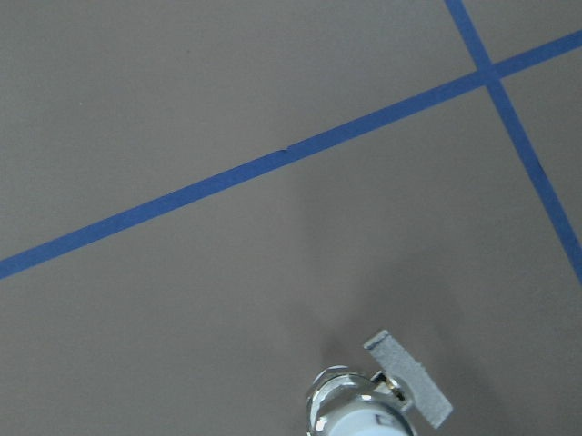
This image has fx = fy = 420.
**From where this photo was taken, how far away is point 96,250? Answer in inches. Just the number.**
9.6

**Point 297,314 is how far from the camera? Answer in inches. Just the number.**
9.5

**Give me the depth of point 276,176. Answer in inches. Just the number.**
9.8

